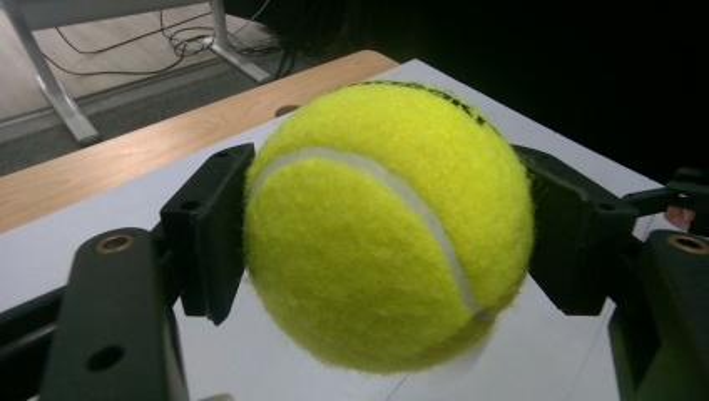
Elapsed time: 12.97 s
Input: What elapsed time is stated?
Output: 12.97 s
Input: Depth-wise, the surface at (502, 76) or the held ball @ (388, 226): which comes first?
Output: The held ball @ (388, 226)
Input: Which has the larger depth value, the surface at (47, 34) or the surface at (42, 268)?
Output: The surface at (47, 34)
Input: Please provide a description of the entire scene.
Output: A black two-fingered gripper holds a bright yellow tennis ball with a pale curved seam above a white surface. Beneath and behind the white surface is a light wooden tabletop. In the background, a pale table or desk leg and dark cables are visible on the floor at the upper left, while the upper right is very dark.
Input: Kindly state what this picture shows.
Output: The picture shows a tennis ball gripped between the black fingers of a gripper over a white surface.
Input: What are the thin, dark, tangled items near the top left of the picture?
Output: Cables
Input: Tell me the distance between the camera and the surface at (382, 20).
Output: 1.47m
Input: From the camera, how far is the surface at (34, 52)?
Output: 1.33m
